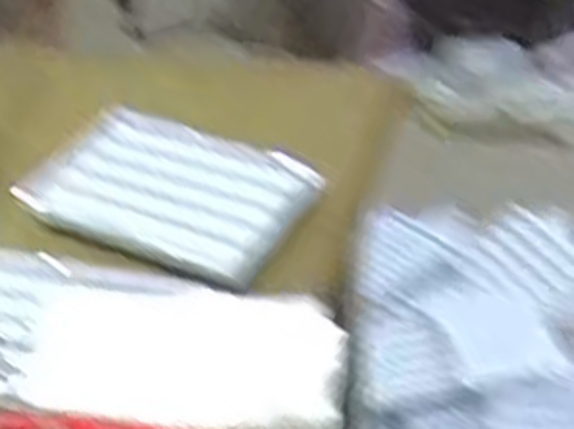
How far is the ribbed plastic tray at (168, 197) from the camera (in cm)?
64.0
